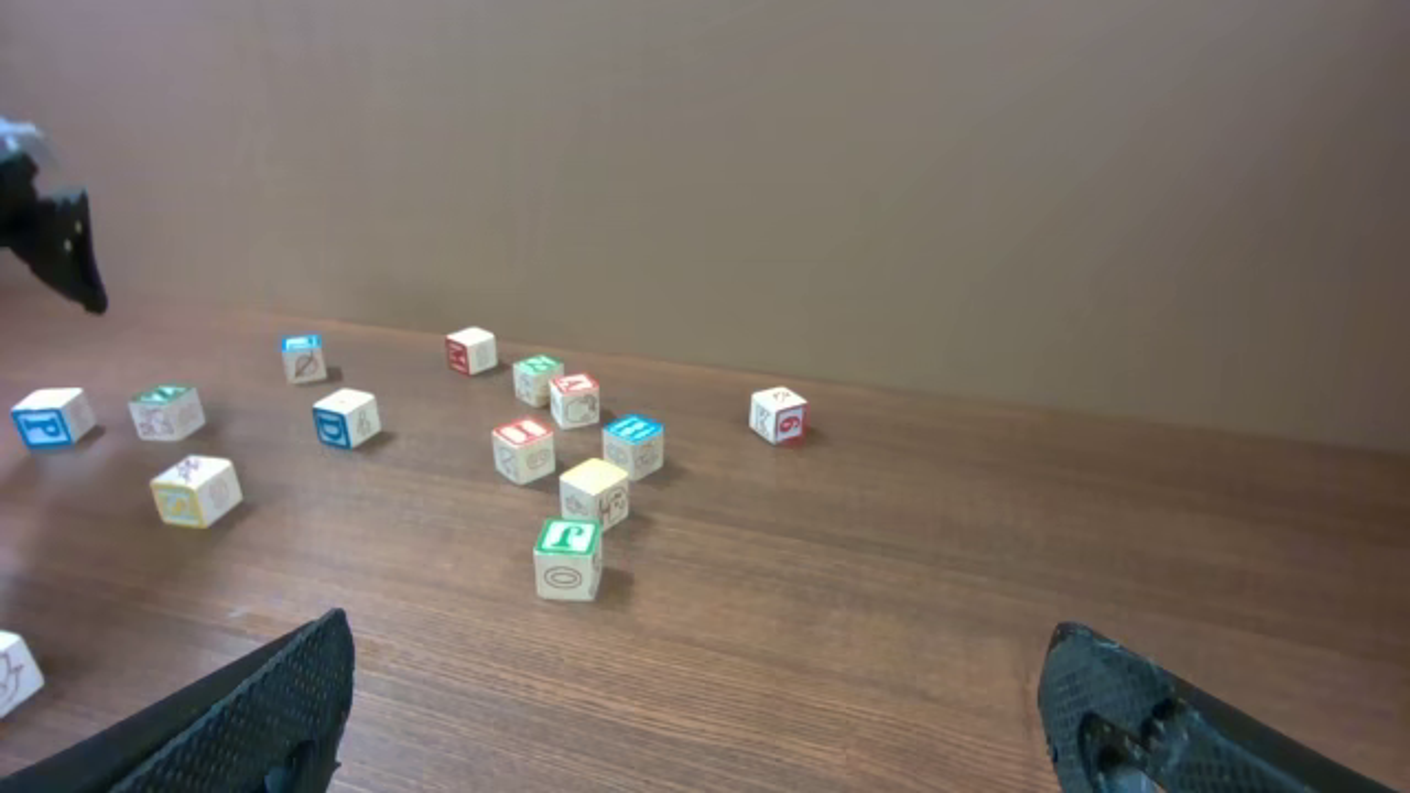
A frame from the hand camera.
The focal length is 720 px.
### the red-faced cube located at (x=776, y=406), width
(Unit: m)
0.040 meters

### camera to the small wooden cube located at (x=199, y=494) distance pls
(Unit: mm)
403 millimeters

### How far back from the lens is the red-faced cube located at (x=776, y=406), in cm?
51.7 centimeters

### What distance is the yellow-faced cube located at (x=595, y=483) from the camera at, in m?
0.415 meters

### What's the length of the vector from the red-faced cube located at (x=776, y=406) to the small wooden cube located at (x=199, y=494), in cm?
36.2 centimeters

